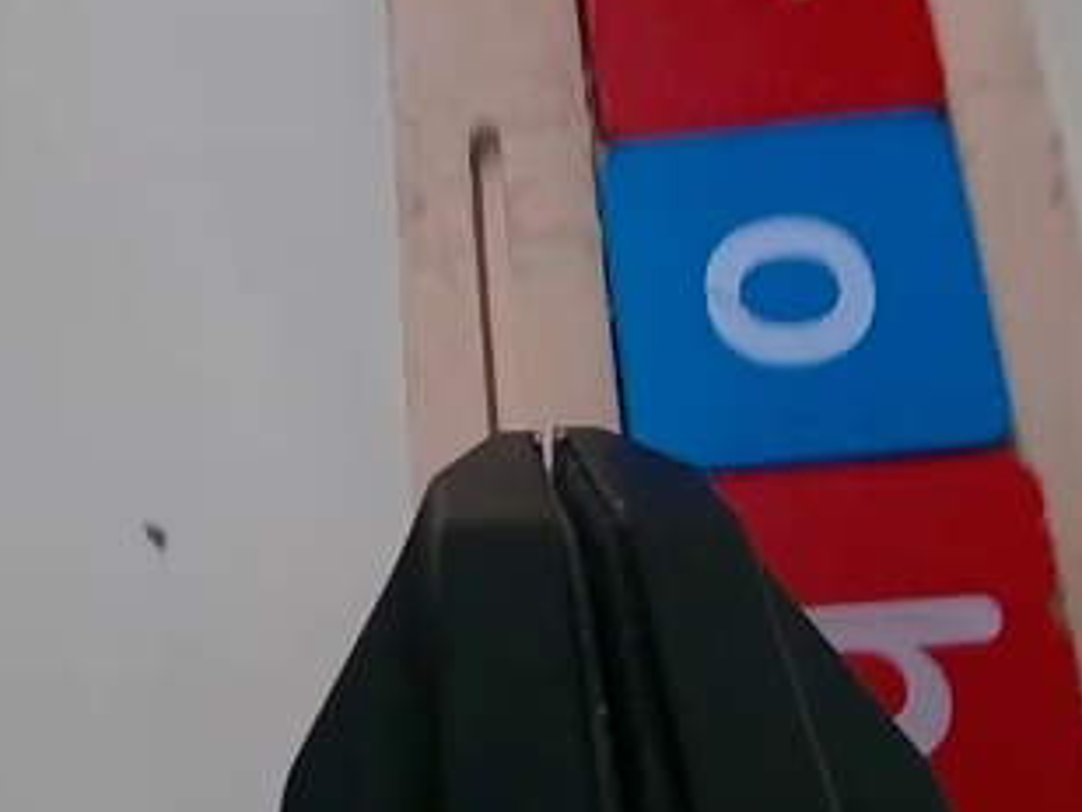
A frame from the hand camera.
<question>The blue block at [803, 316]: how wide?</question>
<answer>Approximately 0.030 metres</answer>
